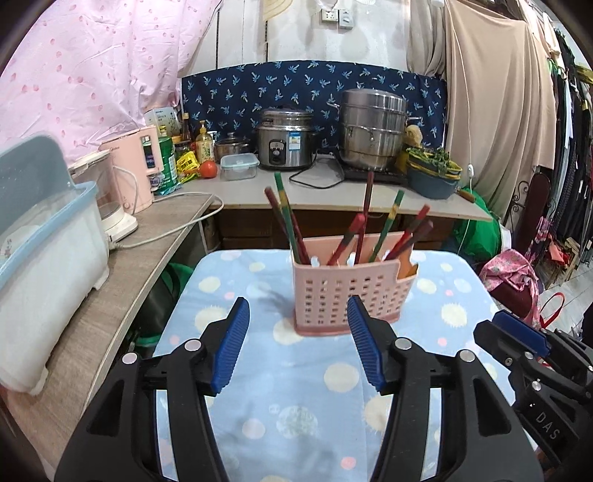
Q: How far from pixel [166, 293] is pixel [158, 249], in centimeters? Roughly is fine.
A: 24 centimeters
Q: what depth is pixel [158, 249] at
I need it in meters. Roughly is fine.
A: 0.42 meters
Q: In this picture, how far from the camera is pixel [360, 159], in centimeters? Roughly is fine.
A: 83 centimeters
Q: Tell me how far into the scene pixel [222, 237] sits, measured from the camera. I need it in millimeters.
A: 869 millimeters
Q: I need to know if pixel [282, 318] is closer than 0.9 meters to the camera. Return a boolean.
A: true
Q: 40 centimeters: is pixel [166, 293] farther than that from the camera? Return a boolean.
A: true
